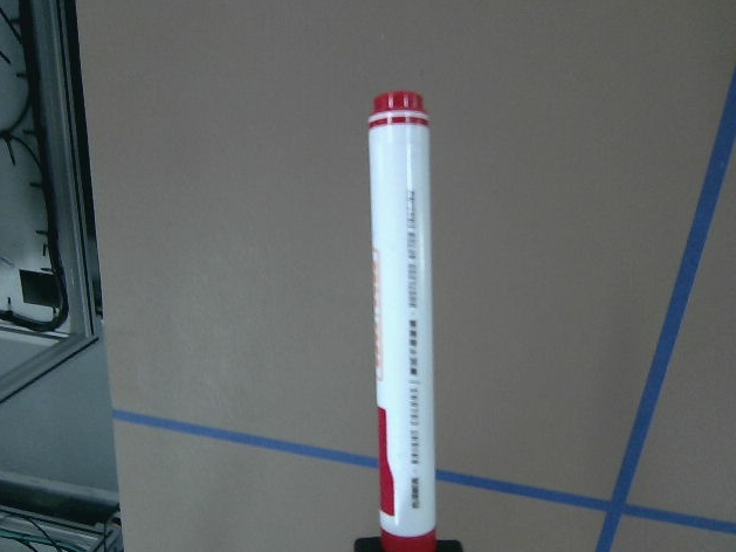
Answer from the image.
Verify: the spot at pixel <152, 422> has smaller depth from the camera than the spot at pixel <731, 78>.
No.
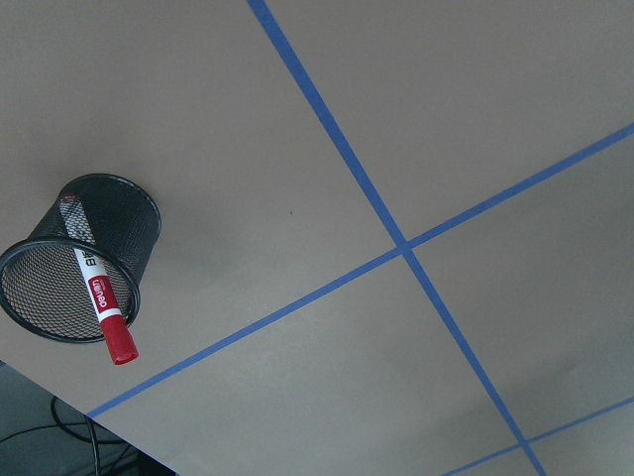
Verify: the spot at pixel <546, 246> has smaller depth from the camera than the spot at pixel <103, 409>.
Yes.
